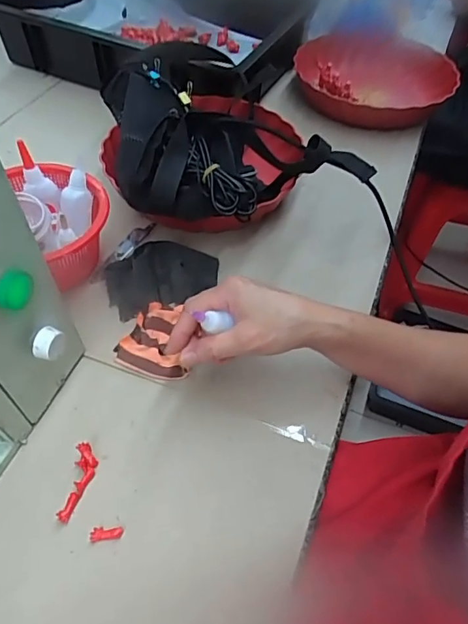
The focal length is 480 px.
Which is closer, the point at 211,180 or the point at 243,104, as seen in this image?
the point at 211,180

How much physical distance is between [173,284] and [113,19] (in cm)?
64.8

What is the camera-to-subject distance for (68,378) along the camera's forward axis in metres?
0.443

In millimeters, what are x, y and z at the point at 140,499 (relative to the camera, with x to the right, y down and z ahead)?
(-77, 154, 389)

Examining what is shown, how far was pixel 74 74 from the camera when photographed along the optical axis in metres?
0.784

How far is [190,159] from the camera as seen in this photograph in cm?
47.0

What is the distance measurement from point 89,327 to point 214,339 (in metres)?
0.161

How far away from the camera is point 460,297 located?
1251mm

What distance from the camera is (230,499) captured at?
0.400 metres

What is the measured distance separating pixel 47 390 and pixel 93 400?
0.131ft

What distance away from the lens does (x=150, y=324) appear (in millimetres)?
471

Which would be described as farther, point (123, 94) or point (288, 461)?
point (123, 94)

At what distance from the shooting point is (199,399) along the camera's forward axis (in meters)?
0.439

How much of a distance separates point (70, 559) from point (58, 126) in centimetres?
60.3

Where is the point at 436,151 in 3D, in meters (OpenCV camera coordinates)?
(0.391, -0.311, 0.926)

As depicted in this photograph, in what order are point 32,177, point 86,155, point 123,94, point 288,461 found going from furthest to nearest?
point 86,155 → point 123,94 → point 32,177 → point 288,461

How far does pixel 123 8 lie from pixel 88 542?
2.921ft

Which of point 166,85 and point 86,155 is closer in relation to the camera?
point 166,85

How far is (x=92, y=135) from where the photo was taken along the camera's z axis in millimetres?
733

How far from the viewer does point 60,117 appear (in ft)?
2.404

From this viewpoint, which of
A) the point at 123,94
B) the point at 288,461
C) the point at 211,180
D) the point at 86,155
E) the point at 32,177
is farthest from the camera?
the point at 86,155

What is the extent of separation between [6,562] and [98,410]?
0.134 metres

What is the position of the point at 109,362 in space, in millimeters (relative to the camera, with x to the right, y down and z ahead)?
(-119, 49, 457)
